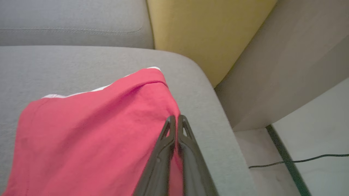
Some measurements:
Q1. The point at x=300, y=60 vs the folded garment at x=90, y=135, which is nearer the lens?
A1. the folded garment at x=90, y=135

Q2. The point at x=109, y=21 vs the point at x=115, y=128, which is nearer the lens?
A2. the point at x=115, y=128

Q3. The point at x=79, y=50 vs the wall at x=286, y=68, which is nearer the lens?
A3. the point at x=79, y=50

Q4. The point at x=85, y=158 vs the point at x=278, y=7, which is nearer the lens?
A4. the point at x=85, y=158

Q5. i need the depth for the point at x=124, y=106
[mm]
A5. 167 millimetres

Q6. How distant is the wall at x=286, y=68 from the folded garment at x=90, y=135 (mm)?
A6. 464 millimetres

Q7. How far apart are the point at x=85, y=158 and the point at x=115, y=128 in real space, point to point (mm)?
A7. 42 millimetres

